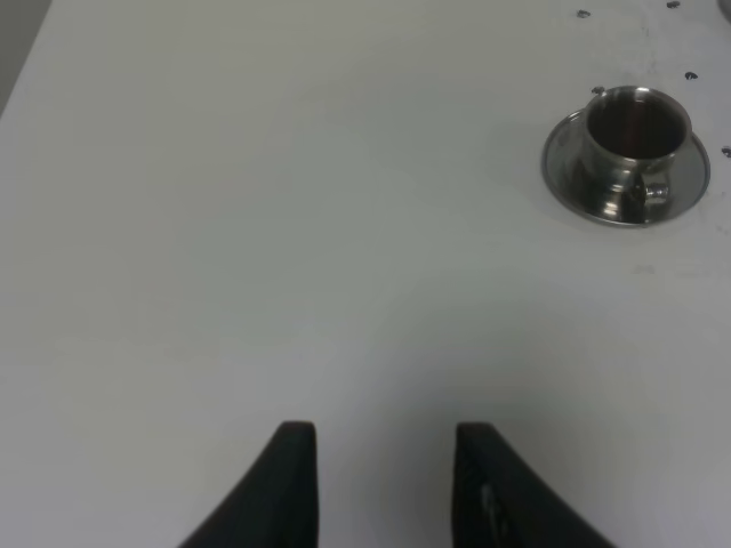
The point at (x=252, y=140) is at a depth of 475 mm.
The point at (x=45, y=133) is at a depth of 492 mm.
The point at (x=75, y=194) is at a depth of 459 mm.
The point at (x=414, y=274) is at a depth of 410 mm.
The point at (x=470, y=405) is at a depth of 364 mm.
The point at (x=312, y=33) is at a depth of 531 mm.
